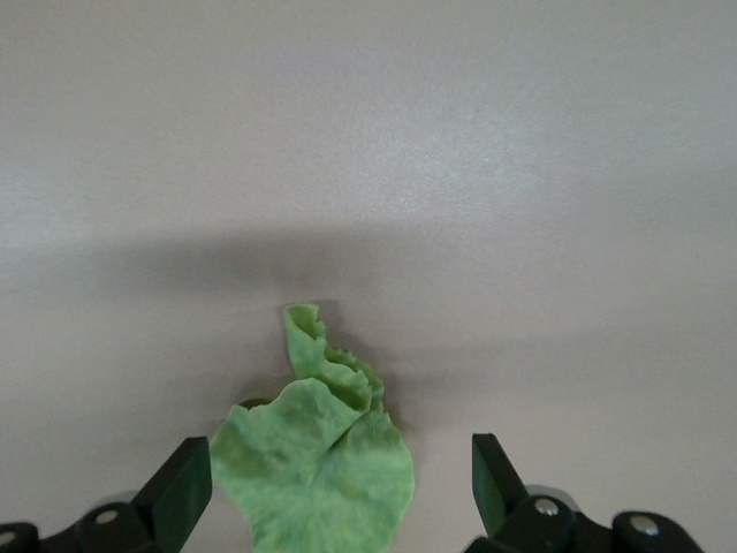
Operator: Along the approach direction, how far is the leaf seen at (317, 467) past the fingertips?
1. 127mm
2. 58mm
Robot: 2
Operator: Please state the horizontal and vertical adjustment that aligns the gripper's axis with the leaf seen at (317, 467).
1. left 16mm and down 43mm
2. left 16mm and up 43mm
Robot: 1
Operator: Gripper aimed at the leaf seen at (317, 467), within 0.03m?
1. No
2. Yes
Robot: 1
